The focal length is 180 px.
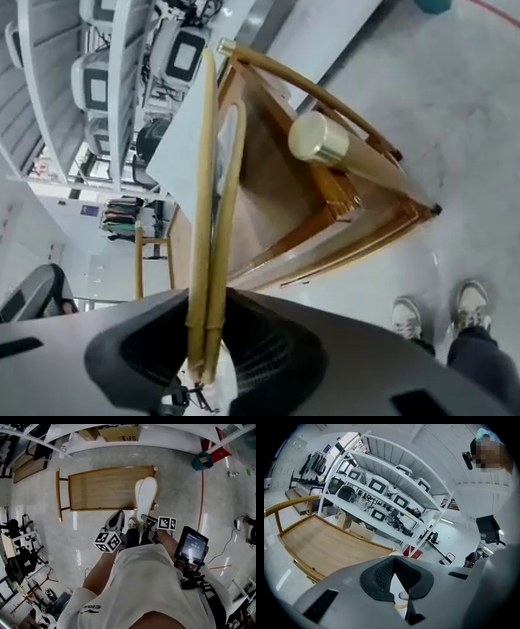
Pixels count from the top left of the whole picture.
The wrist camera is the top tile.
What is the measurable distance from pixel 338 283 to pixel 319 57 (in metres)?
1.021

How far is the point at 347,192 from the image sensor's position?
105mm

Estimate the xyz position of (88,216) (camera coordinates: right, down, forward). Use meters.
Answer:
(-4.115, 0.238, 3.081)

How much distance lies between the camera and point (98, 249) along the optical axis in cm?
296.8

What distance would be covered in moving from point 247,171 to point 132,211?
14.653 feet

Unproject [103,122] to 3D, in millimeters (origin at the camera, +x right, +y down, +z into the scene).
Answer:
(-993, -580, 813)

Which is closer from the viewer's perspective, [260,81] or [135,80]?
[260,81]

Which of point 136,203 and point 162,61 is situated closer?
point 162,61

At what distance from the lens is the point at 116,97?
1.745ft

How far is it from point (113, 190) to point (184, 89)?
2.923 feet

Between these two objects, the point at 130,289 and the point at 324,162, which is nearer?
the point at 324,162

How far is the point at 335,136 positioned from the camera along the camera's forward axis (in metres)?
0.083

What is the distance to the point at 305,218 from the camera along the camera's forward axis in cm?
13.2

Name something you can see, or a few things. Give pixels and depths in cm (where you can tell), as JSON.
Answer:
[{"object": "slippers", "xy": [205, 240]}, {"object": "table", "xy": [307, 191], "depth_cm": 13.3}]

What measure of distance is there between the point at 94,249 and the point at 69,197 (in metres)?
1.801

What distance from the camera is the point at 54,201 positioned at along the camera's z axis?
2.592m

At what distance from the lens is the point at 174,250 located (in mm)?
554

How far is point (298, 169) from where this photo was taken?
142 mm
